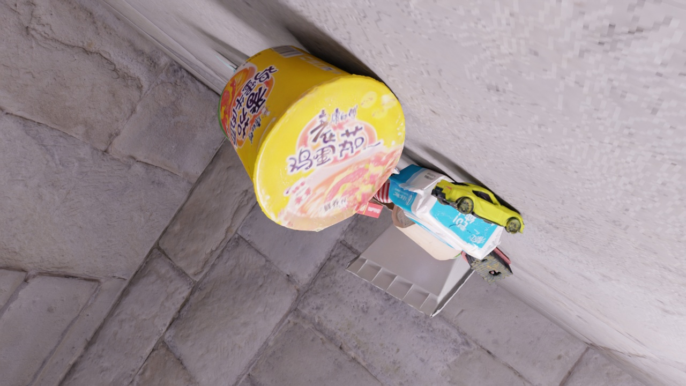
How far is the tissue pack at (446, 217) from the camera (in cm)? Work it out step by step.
Opposite edges: (400, 171), (489, 253)
Actual span ≈ 15.1 cm
Apparent span = √((489 − 400)² + (253 − 171)²) = 121 px
Focal length ≈ 490 px
Distance = focal length × actual span / apparent span = 490 × 15.1 / 121 = 61.1 cm
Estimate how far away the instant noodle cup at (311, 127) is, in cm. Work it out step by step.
Opposite edges: (221, 128), (405, 128)
Actual span ≈ 15.7 cm
Apparent span = 405 − 221 = 184 px
Distance = focal length × actual span / apparent span = 490 × 15.7 / 184 = 41.8 cm
